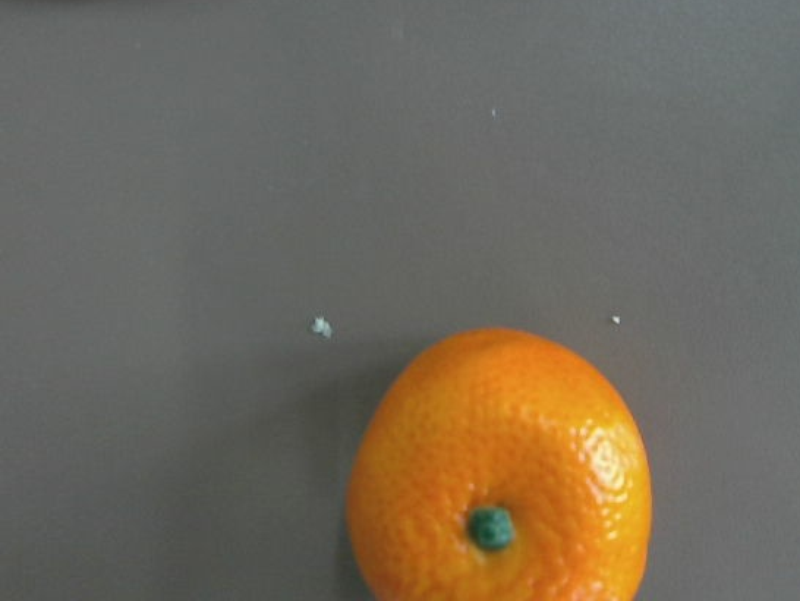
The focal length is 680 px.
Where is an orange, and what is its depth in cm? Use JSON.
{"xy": [500, 487], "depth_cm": 13.8}
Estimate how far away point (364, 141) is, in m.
0.20
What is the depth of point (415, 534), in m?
0.14
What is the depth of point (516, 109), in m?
0.20
